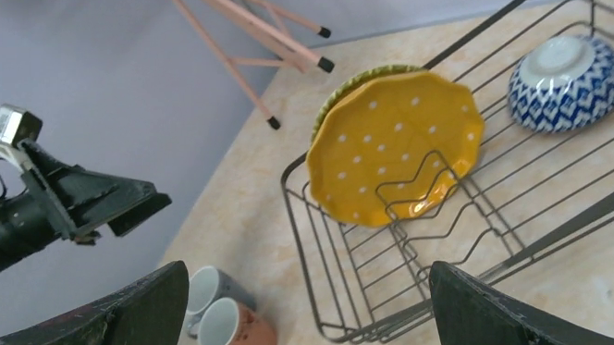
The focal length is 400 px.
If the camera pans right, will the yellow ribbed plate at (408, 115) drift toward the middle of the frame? Yes.
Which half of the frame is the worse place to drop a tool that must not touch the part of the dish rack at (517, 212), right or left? Right.
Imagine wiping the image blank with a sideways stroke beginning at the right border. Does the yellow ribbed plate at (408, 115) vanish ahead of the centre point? Yes.
